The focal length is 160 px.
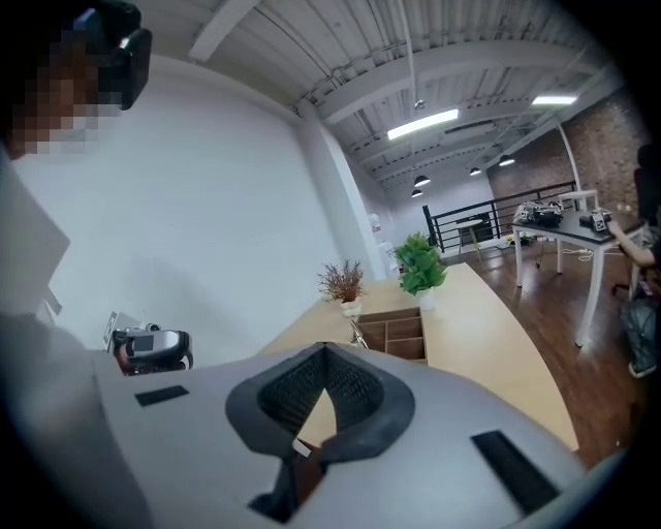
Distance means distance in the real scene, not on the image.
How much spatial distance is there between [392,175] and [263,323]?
5.48 metres

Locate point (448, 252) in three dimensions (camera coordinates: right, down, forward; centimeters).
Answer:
(253.6, -26.9, 281.4)

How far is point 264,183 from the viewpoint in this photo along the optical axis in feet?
3.16

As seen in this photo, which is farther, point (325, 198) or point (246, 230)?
point (325, 198)

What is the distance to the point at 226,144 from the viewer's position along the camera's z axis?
72.6 centimetres

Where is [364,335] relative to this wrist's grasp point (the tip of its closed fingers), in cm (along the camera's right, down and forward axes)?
(11.5, 15.9, 33.8)

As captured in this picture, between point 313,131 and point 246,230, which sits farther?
point 313,131

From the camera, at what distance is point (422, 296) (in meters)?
0.53

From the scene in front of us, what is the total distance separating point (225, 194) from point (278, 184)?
468 mm

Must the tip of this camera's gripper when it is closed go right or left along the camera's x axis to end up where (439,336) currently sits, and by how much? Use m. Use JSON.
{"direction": "right", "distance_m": 0.343}

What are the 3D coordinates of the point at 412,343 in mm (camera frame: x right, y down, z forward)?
(205, 191, 331)

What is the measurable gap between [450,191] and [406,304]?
17.345ft

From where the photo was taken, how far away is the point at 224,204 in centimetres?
69.6

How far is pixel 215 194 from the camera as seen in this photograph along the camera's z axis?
2.152 ft

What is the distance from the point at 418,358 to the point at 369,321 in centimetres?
18.8

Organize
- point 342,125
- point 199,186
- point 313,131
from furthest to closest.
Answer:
point 342,125, point 313,131, point 199,186

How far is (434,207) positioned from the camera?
4.24 metres

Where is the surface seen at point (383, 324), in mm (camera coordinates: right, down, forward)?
(155, 168, 410)

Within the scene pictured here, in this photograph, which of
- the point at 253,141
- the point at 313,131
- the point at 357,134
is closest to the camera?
the point at 253,141

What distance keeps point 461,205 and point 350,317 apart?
531.7 centimetres

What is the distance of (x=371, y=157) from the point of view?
3.02 m

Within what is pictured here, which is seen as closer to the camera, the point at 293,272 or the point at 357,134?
the point at 293,272

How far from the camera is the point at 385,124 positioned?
225.3 cm

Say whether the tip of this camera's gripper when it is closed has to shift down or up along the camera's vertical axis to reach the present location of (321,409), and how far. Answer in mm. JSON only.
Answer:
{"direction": "down", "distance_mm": 309}

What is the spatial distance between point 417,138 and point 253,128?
3759 mm

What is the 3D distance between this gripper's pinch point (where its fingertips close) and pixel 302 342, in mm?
636

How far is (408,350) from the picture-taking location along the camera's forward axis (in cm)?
33.8
